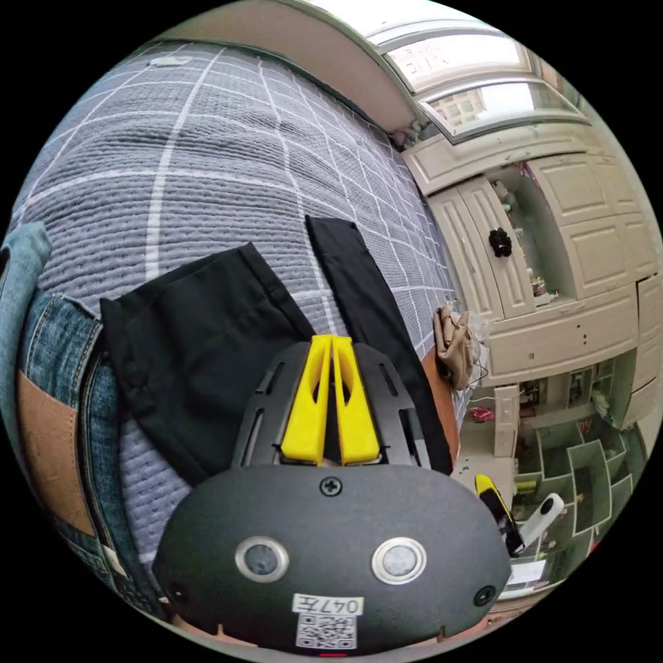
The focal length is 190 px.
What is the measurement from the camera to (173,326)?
0.768 ft

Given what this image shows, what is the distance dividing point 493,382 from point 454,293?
1493 millimetres

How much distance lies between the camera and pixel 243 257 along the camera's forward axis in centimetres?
34.4

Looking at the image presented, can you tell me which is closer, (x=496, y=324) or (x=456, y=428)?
(x=456, y=428)

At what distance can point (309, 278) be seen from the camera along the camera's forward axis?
482 mm

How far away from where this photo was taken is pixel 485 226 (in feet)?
6.220

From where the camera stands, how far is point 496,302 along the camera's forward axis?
2.085 metres

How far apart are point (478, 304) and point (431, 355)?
186.0 cm

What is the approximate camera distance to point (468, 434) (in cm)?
338.7

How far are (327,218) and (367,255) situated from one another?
8.82 inches

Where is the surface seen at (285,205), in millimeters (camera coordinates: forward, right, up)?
(459, -131, 367)

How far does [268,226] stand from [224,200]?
0.411 feet

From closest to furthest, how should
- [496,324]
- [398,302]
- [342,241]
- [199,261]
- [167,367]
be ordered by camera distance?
1. [167,367]
2. [199,261]
3. [342,241]
4. [398,302]
5. [496,324]

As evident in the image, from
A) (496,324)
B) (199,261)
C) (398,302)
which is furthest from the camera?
(496,324)

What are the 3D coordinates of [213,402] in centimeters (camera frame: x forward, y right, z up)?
(25.6, -18.2, -9.8)

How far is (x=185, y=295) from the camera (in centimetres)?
25.3

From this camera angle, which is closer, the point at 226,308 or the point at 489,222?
the point at 226,308

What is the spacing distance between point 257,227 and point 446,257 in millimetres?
2873

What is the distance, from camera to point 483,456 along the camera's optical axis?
2698 millimetres

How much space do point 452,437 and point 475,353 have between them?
101.5 centimetres

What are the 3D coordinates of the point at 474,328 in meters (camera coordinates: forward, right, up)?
(2.138, 1.830, 0.126)

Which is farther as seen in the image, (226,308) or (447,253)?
(447,253)

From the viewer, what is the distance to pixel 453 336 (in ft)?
3.906
